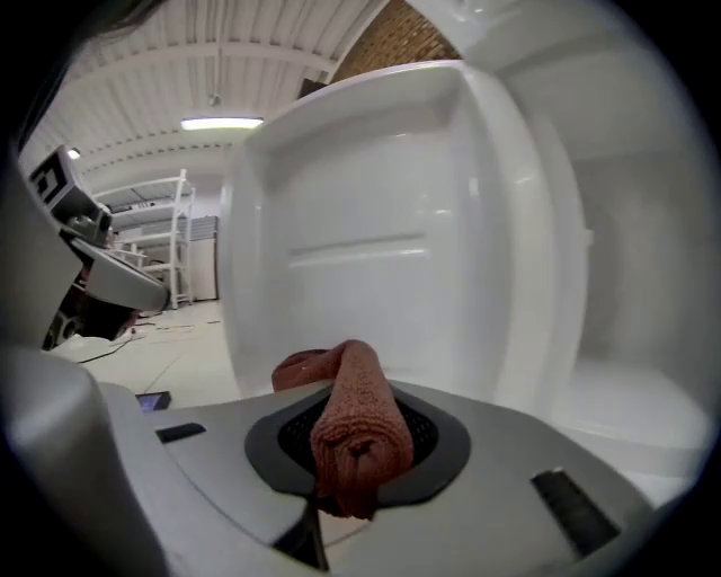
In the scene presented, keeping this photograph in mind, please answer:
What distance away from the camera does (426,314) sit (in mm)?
131

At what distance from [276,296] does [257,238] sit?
0.235 ft

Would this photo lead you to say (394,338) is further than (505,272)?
Yes

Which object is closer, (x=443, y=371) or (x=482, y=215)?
(x=482, y=215)

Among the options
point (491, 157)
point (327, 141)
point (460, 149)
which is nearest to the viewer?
point (491, 157)

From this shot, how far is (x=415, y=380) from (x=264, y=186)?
26.1cm

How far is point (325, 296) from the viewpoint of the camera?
0.156 metres

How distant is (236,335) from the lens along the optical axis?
172mm

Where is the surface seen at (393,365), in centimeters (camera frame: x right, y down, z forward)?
(2.9, 6.9, 14.4)

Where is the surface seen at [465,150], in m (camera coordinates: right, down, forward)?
(0.081, -0.108, 0.098)

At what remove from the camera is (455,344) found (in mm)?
120

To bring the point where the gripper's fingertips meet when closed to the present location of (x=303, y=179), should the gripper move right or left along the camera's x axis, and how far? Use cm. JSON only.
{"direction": "left", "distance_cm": 5.3}

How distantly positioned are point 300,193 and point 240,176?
0.296ft

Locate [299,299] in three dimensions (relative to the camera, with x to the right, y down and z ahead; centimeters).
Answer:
(-6.3, 1.0, 16.5)

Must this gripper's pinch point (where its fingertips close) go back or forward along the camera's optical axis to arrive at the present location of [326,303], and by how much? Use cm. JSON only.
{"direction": "forward", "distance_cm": 5.0}

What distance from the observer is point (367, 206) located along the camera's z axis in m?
0.138

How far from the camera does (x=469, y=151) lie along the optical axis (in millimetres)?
95

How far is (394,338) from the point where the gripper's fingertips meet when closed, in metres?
0.051

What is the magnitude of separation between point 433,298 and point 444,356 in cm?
5.0

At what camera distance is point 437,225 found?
122 mm

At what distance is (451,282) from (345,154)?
6.01 inches

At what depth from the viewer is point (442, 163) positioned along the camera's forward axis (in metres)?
0.115

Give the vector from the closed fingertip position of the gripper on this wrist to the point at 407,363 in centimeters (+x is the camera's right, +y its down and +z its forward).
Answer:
(4.7, 1.2, 3.4)

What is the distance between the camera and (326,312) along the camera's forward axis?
157 millimetres

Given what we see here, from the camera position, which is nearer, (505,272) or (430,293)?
(505,272)

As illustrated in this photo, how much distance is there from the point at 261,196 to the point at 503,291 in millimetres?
244

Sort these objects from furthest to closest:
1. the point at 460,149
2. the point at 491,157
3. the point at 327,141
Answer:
the point at 327,141 → the point at 460,149 → the point at 491,157
